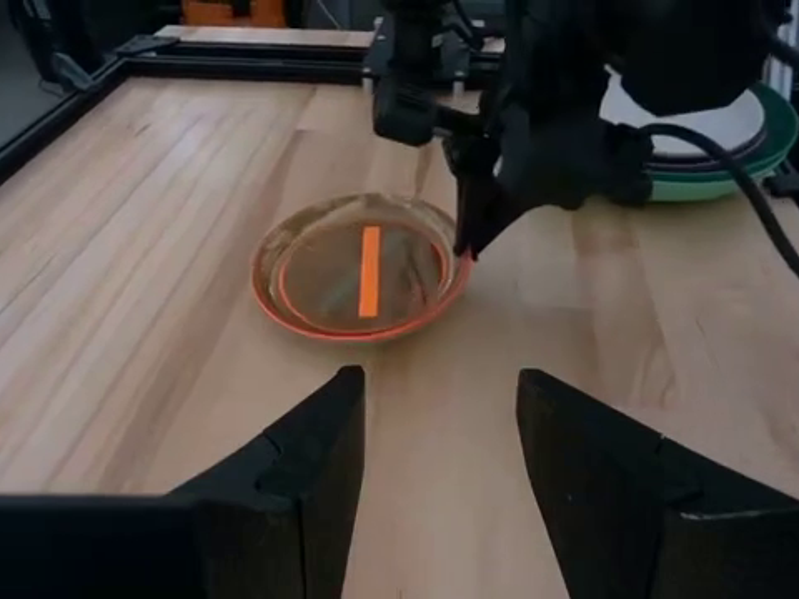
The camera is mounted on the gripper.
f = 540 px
Question: left/right distance from the fingertips to the pink plate at (408, 300)
Give it in m.
Answer: 0.006 m left

Question: Along the approach direction, how far is the pink plate at (408, 300) past the fingertips, in m?
Answer: about 0.248 m

